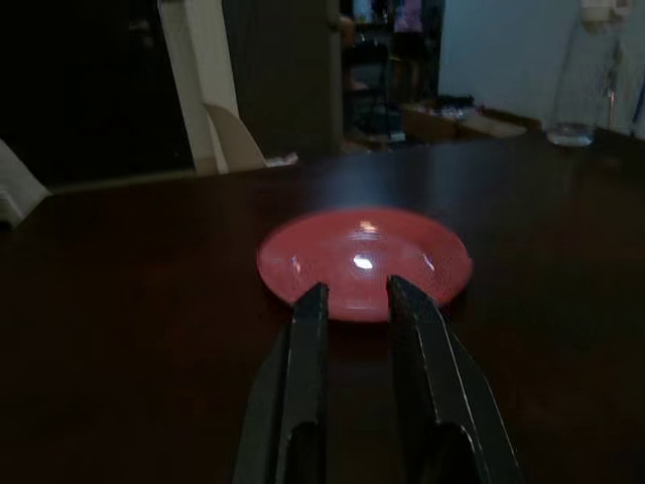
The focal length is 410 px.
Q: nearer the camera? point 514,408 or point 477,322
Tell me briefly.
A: Point 514,408 is closer to the camera.
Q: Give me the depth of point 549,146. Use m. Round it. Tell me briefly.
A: 0.68 m.
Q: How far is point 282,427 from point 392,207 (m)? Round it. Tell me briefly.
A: Best guess: 0.46 m.
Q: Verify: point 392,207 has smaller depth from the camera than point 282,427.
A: no
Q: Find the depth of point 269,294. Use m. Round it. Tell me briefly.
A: I'd say 0.37 m.
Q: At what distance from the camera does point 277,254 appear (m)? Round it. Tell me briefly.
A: Approximately 0.41 m.
